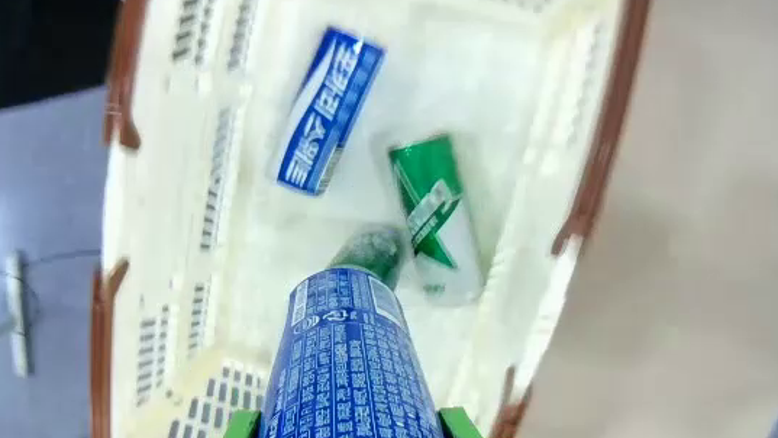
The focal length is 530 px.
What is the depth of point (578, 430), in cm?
47.6
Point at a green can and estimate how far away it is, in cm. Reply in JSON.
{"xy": [445, 247], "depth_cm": 39.4}
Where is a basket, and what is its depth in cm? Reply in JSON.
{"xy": [509, 36], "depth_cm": 37.8}
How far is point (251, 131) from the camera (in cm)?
43.9
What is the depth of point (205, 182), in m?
0.383
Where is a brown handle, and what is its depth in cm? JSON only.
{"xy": [129, 26], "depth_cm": 23.3}
